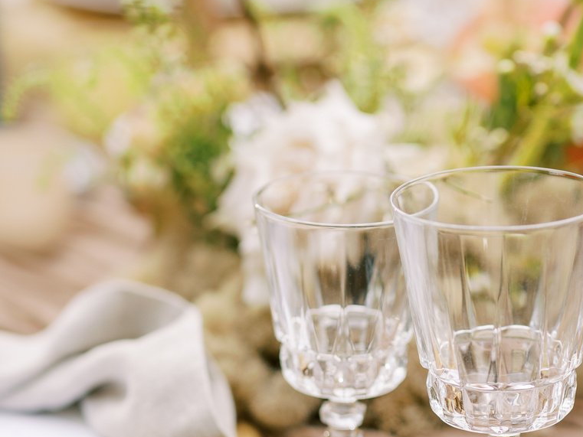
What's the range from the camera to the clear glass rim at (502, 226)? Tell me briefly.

The clear glass rim at (502, 226) appears at a camera distance of 69.8 cm.

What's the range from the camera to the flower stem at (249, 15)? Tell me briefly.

The flower stem at (249, 15) appears at a camera distance of 93.2 cm.

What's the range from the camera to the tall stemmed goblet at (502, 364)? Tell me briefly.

The tall stemmed goblet at (502, 364) appears at a camera distance of 69.7 cm.

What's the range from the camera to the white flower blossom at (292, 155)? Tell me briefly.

The white flower blossom at (292, 155) appears at a camera distance of 83.9 cm.

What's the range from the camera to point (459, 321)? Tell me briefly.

Point (459, 321) appears at a camera distance of 69.5 cm.

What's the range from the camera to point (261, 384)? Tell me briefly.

Point (261, 384) appears at a camera distance of 85.2 cm.

